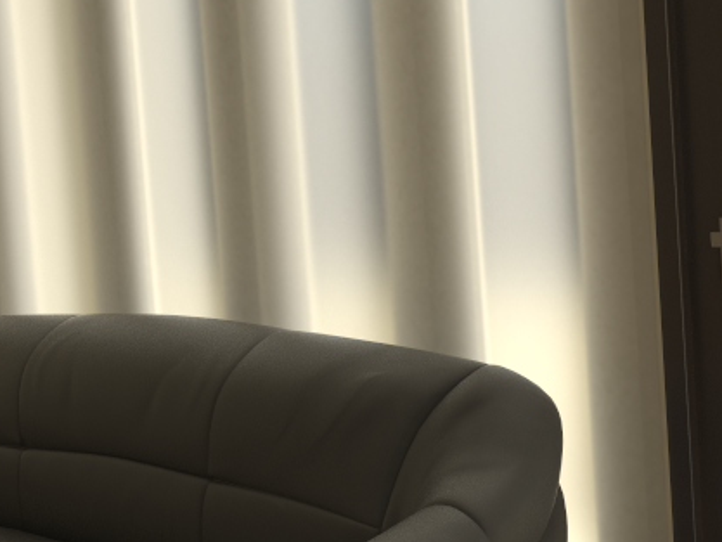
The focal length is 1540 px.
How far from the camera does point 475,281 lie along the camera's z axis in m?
3.34

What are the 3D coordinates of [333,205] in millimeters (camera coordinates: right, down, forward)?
(-64, -154, 3594)

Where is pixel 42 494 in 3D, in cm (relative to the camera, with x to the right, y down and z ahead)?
(-76, 53, 374)

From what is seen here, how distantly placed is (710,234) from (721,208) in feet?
0.19

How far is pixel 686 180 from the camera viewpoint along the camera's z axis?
9.81 ft

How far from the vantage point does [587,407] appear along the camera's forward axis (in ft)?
10.4

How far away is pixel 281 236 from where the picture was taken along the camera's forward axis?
12.2 feet

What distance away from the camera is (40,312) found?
4.42 metres

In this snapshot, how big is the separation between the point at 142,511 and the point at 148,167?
97cm

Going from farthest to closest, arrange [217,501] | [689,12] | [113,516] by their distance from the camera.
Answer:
[113,516]
[217,501]
[689,12]

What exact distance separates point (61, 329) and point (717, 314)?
1690 millimetres

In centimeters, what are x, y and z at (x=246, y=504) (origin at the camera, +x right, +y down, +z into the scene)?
(-24, 49, 327)

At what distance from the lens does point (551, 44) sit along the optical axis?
3119 millimetres

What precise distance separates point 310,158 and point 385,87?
11.5 inches

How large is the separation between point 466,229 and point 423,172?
0.55ft

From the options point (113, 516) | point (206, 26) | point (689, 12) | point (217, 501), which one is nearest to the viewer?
point (689, 12)

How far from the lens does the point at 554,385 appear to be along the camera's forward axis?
10.6 ft

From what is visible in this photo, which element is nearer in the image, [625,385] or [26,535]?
[625,385]

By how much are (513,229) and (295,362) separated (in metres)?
0.54

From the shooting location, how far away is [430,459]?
299 centimetres

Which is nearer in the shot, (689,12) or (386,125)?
(689,12)

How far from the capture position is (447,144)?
11.0ft
